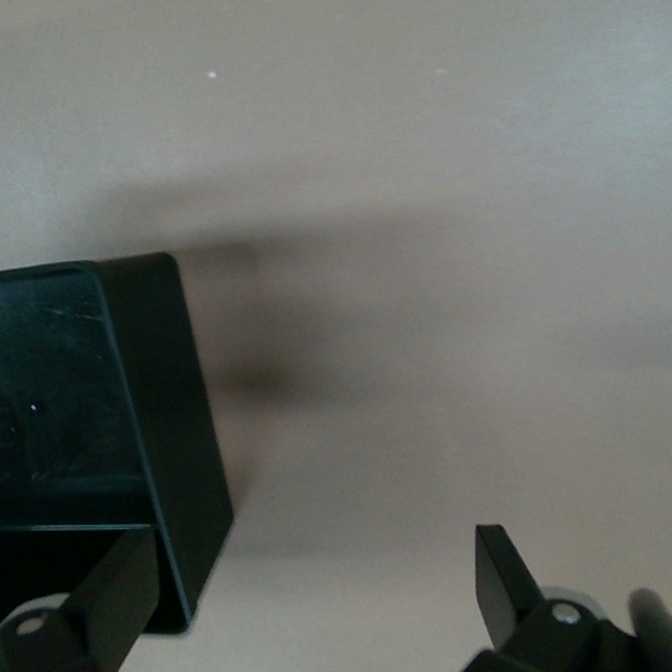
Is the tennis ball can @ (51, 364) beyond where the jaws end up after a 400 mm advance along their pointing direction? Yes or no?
I'd need a view that shows the tennis ball can, and this one doesn't.
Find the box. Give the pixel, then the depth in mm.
(165, 422), 324 mm
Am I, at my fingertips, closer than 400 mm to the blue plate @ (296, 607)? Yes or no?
I don't see the blue plate anywhere in the frame.
